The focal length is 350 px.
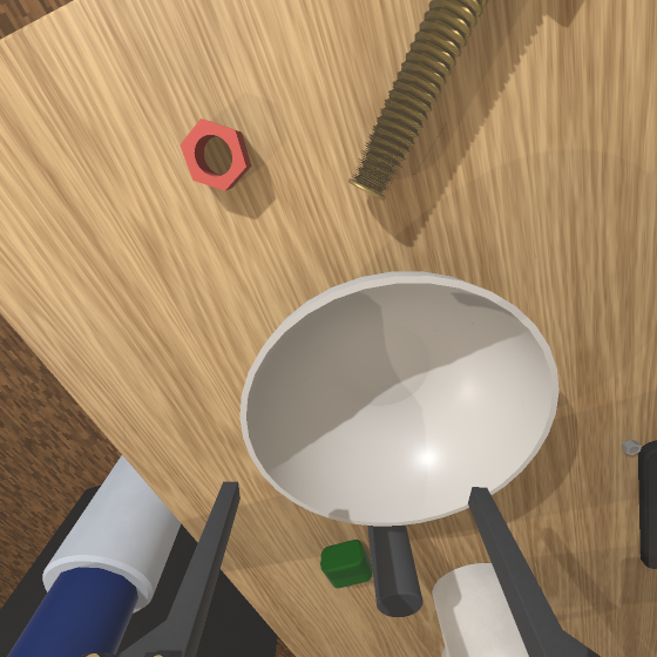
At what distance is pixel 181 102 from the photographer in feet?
0.518

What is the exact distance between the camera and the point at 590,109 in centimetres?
16.1

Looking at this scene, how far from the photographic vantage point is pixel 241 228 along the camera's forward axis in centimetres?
18.3

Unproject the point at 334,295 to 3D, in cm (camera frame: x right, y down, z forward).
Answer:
(0.3, -1.3, 14.0)

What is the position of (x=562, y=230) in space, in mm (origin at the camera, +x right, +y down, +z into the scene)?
(124, -52, 185)

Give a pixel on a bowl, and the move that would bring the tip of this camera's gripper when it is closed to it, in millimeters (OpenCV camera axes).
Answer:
(398, 399), offset (36, -16, 97)

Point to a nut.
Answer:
(198, 160)

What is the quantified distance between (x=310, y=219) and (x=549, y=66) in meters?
0.125

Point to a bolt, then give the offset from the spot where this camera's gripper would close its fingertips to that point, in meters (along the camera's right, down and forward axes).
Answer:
[417, 89], offset (0.025, -0.156, 0.004)

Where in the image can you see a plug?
(346, 563)

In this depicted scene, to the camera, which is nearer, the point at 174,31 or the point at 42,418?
the point at 174,31

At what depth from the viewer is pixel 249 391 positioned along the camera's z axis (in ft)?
0.525

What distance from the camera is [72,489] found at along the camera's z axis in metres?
1.356

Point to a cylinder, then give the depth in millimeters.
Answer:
(394,571), 223 millimeters

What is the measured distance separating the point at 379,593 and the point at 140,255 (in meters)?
0.248

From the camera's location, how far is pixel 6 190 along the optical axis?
0.173 m

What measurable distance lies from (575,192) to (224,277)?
0.618 ft

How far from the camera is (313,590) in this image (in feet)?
1.096

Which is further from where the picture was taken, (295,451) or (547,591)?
(547,591)

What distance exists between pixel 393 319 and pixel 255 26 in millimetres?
150

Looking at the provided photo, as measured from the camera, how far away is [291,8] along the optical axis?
5.66 inches

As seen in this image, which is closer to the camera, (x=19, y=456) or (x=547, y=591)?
(x=547, y=591)
